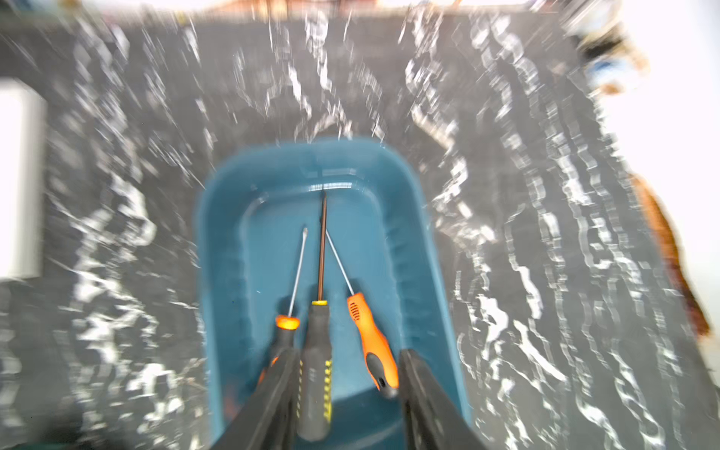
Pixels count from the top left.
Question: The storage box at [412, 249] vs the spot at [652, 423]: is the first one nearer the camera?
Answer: Yes

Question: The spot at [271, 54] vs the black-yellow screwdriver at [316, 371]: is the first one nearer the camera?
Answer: No

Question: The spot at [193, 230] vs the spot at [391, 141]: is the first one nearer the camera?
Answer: Yes

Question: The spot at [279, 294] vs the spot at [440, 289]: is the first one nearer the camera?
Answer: No

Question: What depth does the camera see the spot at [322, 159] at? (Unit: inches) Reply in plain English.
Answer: Looking through the camera, the spot at [322, 159] is about 9 in away.

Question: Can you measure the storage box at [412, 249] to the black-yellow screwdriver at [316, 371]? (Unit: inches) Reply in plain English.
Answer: The straight-line distance between the storage box at [412, 249] and the black-yellow screwdriver at [316, 371] is 5 in.

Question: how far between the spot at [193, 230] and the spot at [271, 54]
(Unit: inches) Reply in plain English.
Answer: The actual distance between the spot at [193, 230] and the spot at [271, 54] is close to 8 in.

